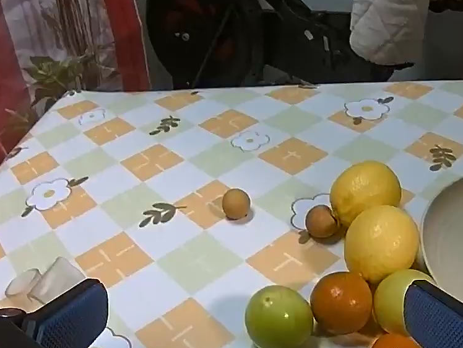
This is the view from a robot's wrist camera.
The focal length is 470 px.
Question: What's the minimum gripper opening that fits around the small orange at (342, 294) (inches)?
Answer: Around 1.6 in.

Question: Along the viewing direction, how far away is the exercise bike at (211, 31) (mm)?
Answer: Around 1381 mm.

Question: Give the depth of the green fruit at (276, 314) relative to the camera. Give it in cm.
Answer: Around 28.7 cm.

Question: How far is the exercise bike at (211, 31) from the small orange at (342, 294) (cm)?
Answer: Around 121.8 cm.

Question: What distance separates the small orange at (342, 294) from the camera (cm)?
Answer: Around 30.0 cm.

